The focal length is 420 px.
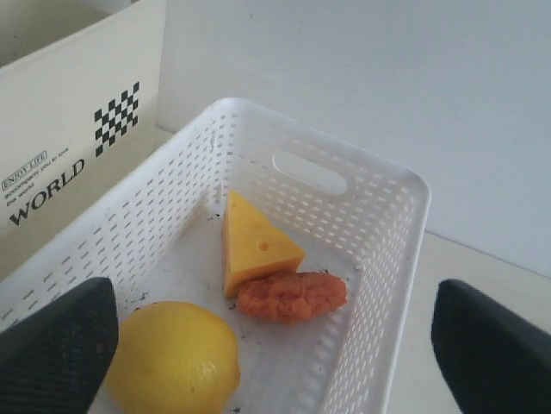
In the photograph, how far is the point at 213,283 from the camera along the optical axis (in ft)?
0.910

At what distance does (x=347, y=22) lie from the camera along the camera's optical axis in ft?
0.908

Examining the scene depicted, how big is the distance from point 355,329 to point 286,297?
0.149ft

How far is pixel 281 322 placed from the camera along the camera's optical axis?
0.249 metres

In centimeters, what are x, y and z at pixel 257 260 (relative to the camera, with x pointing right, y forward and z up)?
(-1.0, 26.1, -4.3)

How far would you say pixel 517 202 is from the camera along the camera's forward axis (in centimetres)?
31.3

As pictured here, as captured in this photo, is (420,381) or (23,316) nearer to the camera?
(23,316)

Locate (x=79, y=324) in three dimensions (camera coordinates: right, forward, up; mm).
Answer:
(-44, 98, -31)

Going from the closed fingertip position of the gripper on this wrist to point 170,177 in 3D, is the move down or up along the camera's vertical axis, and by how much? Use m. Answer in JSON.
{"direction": "up", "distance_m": 0.041}

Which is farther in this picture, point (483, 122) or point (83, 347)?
point (483, 122)

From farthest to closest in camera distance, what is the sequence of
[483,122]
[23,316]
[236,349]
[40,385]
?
[483,122] → [236,349] → [23,316] → [40,385]

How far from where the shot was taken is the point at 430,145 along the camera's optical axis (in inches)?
12.16

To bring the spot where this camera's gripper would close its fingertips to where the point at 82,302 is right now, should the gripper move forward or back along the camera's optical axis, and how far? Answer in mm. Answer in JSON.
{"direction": "back", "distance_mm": 21}

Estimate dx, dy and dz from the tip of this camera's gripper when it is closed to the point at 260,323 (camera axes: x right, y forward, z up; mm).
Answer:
(-10, 143, -49)

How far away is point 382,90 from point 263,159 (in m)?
0.096

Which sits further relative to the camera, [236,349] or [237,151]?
[237,151]

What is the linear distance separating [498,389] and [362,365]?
0.376ft

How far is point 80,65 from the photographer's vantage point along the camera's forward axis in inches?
8.07

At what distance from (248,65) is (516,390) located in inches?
10.98

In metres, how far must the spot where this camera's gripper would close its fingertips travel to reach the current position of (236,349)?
0.105

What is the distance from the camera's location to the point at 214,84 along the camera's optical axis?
0.340 m

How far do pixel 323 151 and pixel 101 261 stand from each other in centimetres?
14.7

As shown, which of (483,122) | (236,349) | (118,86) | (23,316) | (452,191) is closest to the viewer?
(23,316)

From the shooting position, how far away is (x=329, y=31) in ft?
0.933

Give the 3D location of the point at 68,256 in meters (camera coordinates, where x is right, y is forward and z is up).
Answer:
(-0.088, 0.184, -0.028)

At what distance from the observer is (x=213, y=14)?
1.000 ft

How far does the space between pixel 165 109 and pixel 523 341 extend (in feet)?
1.101
